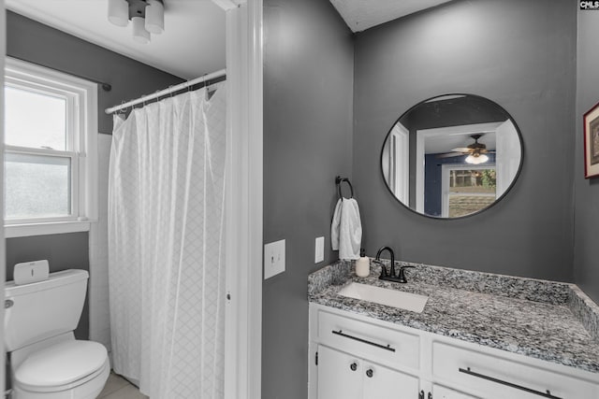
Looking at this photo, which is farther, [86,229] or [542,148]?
[86,229]

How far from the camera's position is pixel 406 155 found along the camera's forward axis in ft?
5.56

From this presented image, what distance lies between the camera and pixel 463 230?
1527 mm

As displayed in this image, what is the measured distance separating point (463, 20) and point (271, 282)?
1.67 m

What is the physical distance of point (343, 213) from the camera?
63.6 inches

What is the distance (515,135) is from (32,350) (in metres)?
3.02

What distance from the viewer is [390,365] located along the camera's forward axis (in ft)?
3.91

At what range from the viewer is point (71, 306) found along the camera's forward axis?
1.92 m

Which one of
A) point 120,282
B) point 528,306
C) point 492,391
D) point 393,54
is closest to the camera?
point 492,391

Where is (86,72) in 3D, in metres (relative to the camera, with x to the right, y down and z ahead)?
(-1.59, -0.95, 2.12)

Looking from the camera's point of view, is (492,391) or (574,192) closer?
(492,391)

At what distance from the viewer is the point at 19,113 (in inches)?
76.1

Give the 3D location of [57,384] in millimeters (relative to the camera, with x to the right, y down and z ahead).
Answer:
(-1237, 948, 1452)

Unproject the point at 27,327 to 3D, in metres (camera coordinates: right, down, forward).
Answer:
(-1.65, 0.78, 1.72)

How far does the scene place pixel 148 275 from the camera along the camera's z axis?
6.23 ft

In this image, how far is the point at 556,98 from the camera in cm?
133

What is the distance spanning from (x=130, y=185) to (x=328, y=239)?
1.50m

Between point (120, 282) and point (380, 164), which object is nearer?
point (380, 164)

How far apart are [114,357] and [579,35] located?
11.0ft

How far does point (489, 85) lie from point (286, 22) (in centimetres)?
107

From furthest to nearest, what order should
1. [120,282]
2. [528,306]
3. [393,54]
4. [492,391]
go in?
[120,282]
[393,54]
[528,306]
[492,391]

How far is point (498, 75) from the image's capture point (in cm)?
144

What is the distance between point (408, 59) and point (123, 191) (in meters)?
2.10
